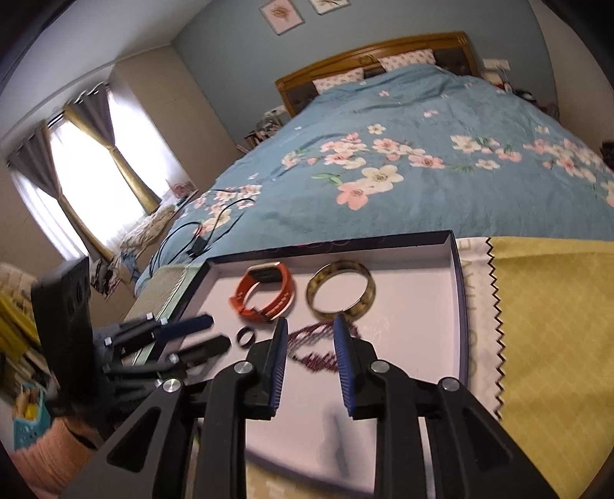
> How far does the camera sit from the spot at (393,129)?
~650 millimeters
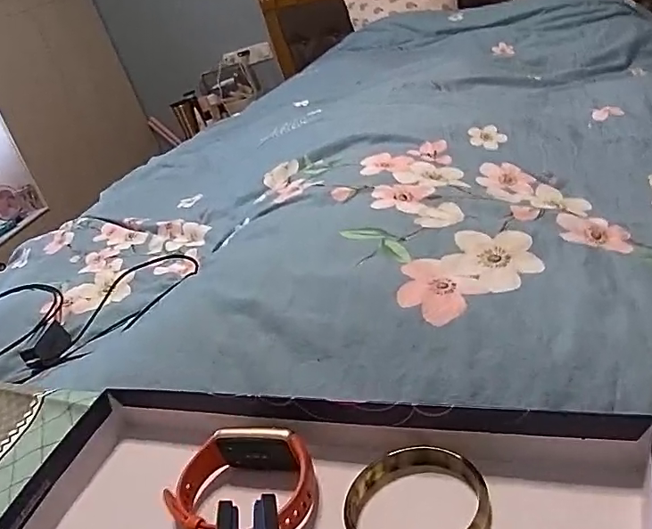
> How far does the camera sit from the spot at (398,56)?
~1657 millimeters
